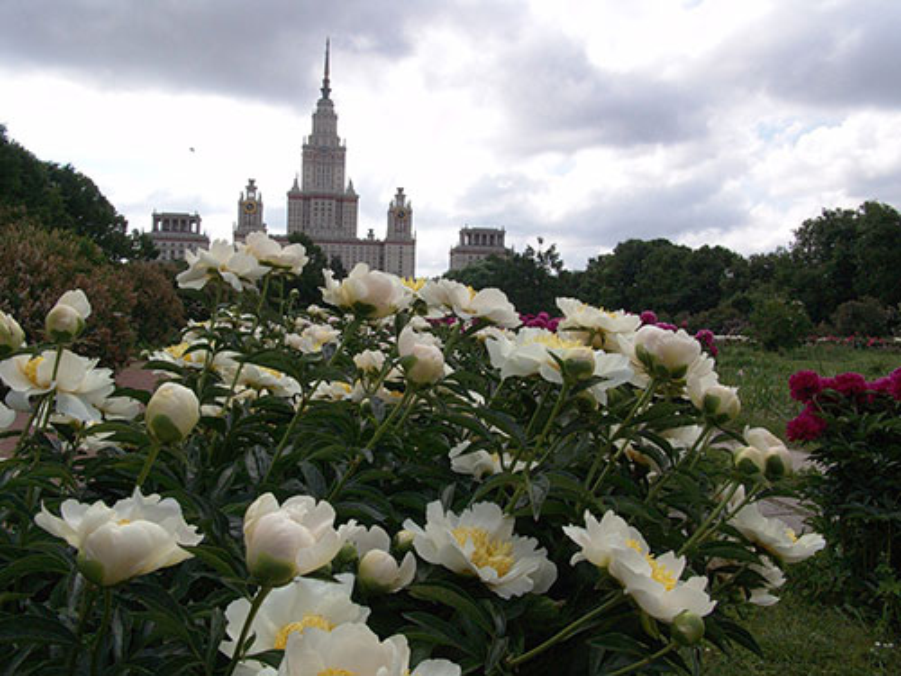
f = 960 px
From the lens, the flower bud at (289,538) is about 675 mm away.
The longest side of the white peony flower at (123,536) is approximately 120 mm.
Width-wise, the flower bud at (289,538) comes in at 66 mm.
